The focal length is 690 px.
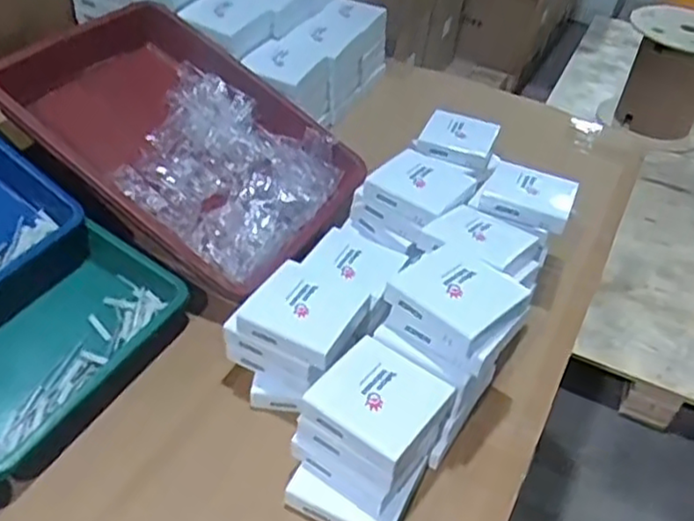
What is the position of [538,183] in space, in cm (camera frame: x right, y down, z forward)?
(19.0, -7.6, 68.9)

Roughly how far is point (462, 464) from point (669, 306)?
1.24 m

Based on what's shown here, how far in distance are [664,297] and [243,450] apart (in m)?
1.35

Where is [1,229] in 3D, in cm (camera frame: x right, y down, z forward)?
(-32.1, -2.9, 64.3)

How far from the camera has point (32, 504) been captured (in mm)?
522

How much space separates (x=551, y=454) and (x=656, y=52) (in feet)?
3.66

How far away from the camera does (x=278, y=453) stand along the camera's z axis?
57.3cm

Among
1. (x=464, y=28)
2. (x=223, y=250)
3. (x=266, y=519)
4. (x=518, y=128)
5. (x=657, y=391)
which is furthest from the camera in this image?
(x=464, y=28)

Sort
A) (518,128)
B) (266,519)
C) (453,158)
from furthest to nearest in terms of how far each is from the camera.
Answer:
(518,128) → (453,158) → (266,519)

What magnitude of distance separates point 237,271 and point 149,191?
0.397 ft

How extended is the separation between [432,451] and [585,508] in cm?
95.7

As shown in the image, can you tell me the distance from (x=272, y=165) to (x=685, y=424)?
118.7 cm

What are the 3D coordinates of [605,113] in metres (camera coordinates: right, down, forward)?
(0.793, -0.449, 2.134)

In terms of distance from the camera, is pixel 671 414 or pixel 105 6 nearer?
pixel 105 6

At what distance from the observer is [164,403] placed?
1.948 feet

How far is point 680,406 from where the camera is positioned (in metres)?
1.49

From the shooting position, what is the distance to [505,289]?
1.813 ft

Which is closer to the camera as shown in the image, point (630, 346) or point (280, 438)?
point (280, 438)

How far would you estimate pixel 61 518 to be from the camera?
520 millimetres

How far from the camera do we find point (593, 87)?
2141 millimetres

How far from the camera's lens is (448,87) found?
1.05 meters

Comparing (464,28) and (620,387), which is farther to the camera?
(464,28)

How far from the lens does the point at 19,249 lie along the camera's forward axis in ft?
2.08
